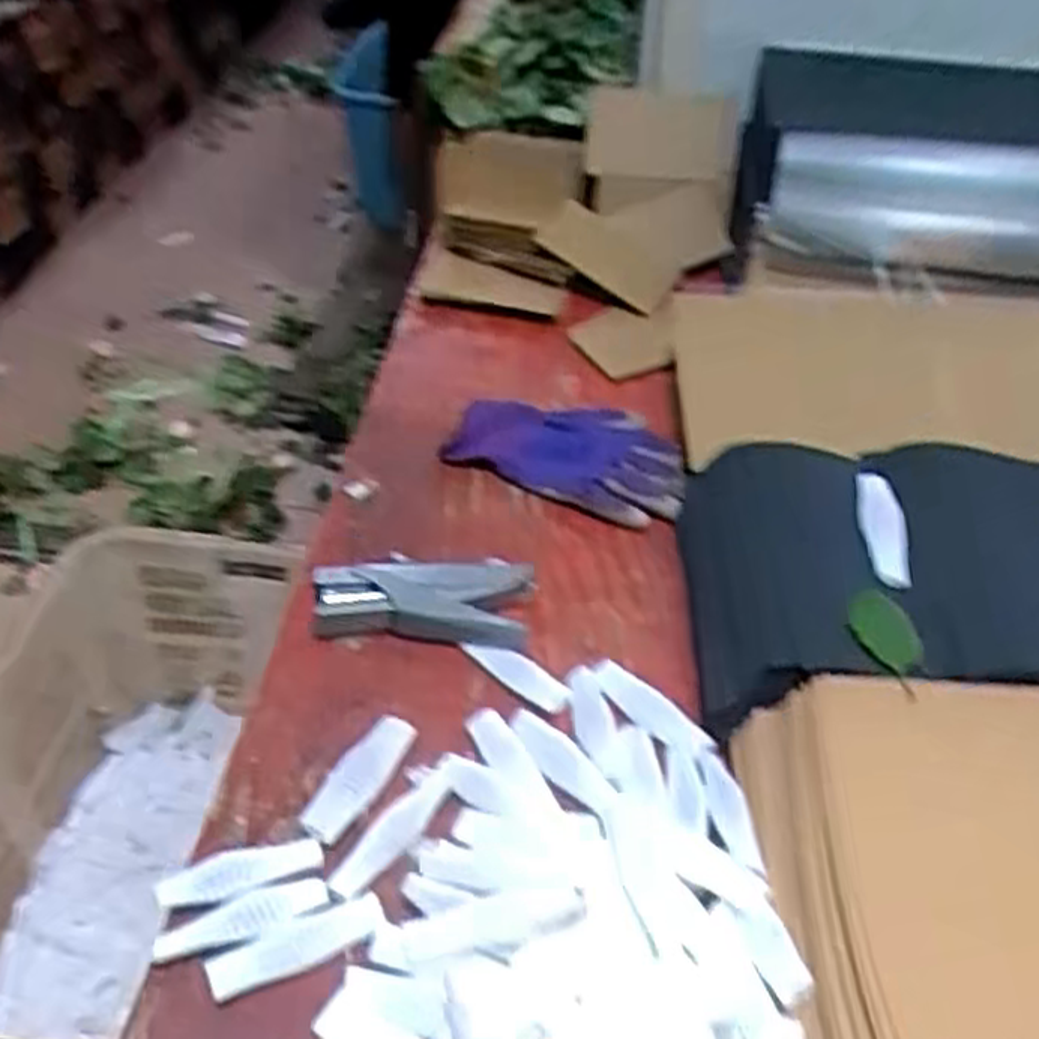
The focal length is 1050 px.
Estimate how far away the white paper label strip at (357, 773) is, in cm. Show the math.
Edge pixels: (405, 720), (310, 836)
True size ≈ 8.9 cm
Apparent size = sqrt((405 - 310)^2 + (836 - 720)^2) = 150 px
Depth = focal length * true size / apparent size = 1050 * 8.9 / 150 = 62.3 cm
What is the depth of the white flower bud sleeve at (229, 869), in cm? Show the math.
Edge pixels: (156, 900), (319, 844)
True size ≈ 9.3 cm
Apparent size = sqrt((319 - 156)^2 + (900 - 844)^2) = 172 px
Depth = focal length * true size / apparent size = 1050 * 9.3 / 172 = 56.8 cm
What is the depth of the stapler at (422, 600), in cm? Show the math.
Edge pixels: (313, 572), (531, 587)
True size ≈ 14.8 cm
Apparent size = sqrt((531 - 313)^2 + (587 - 572)^2) = 219 px
Depth = focal length * true size / apparent size = 1050 * 14.8 / 219 = 71.0 cm
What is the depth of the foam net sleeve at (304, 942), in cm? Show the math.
Edge pixels: (207, 979), (384, 915)
True size ≈ 9.7 cm
Apparent size = sqrt((384 - 207)^2 + (979 - 915)^2) = 188 px
Depth = focal length * true size / apparent size = 1050 * 9.7 / 188 = 54.2 cm
